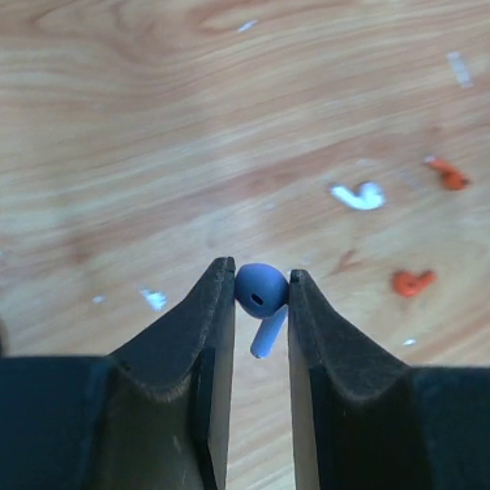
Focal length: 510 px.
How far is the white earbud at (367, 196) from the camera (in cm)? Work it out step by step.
Actual span ≈ 2.9 cm
Edge pixels: (338, 199), (384, 195)
Span in pixels = √((384 - 338)² + (199 - 195)²) = 46 px
Distance from the camera = focal length × actual span / span in pixels = 510 × 2.9 / 46 = 32.2 cm
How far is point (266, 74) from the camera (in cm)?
29.2
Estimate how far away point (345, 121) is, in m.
0.31
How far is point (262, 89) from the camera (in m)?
0.29
